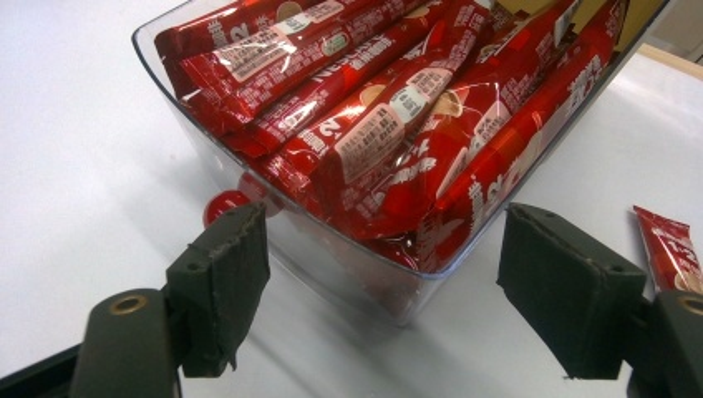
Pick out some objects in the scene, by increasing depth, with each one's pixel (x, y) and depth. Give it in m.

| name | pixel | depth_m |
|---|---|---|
| red snack packet | [246, 77] | 0.122 |
| red snack packet | [236, 20] | 0.127 |
| red snack packet | [317, 95] | 0.127 |
| red snack packet | [672, 259] | 0.153 |

